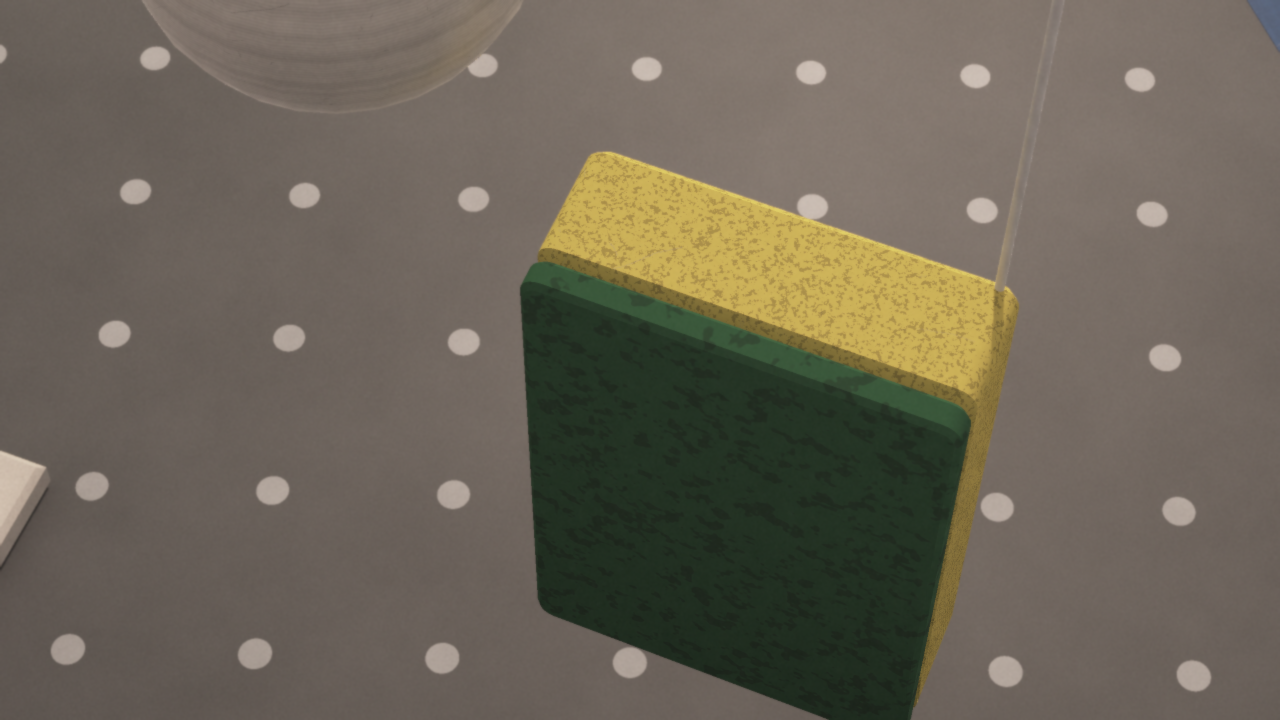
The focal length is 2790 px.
- Is the spot at pixel (306, 33) more in the foreground than the spot at pixel (37, 490)?
- yes
- Is the spot at pixel (413, 257) more in the foreground than the spot at pixel (724, 538)?
- no
- Is the spot at pixel (1140, 598) more in the foreground than the sponge near (755, 437)?
- no
- Is the spot at pixel (853, 337) more in the foreground than the spot at pixel (988, 495)?
- yes
- What is the true 3D distance from the sponge near (755, 437) to the spot at pixel (37, 490)? [inches]
- 17.5 inches
- How far is the spot at pixel (988, 495) to the spot at pixel (413, 257)? [inches]
- 7.9 inches
